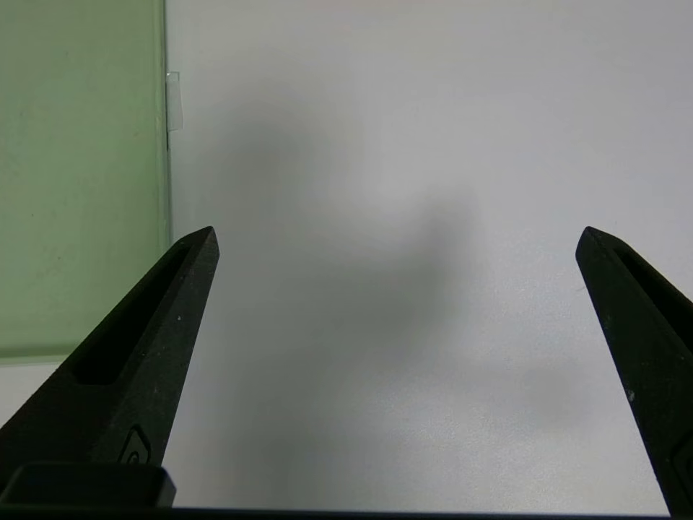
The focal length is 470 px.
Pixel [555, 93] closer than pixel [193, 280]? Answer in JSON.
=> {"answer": false}
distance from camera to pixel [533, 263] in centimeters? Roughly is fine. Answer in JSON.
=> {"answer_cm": 22}
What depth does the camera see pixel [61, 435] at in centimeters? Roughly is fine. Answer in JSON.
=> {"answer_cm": 6}
